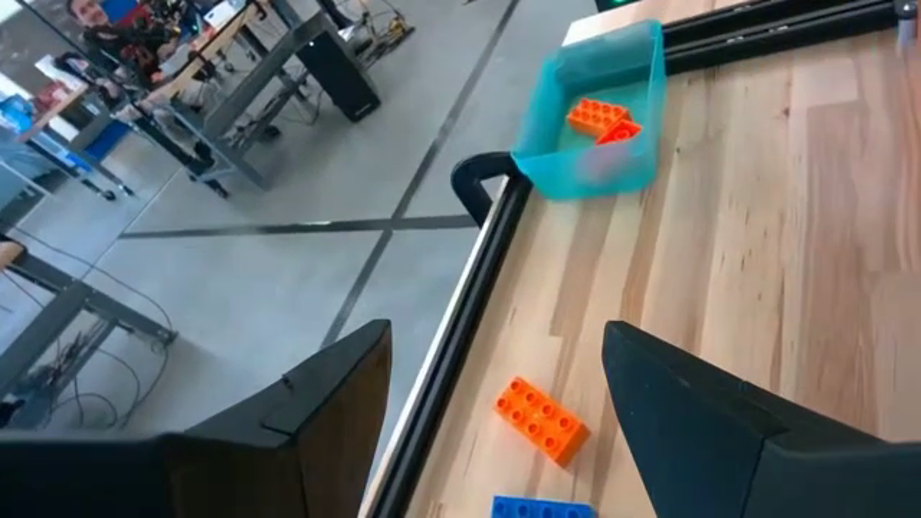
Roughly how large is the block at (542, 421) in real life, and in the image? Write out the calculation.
True span ~ 6.6 cm
Edges: (503, 390), (577, 448)
Span in pixels = sqrt((577 - 503)**2 + (448 - 390)**2) = 94 px
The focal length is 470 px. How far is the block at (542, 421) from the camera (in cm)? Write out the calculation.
Depth = focal length * true span / span in pixels = 470 * 6.6 / 94 = 33.0 cm
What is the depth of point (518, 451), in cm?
33.6
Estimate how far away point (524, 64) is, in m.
2.580
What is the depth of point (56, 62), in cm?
371.3
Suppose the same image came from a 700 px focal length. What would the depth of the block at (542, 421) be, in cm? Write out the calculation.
Depth = focal length * true span / span in pixels = 700 * 6.6 / 94 = 49.1 cm
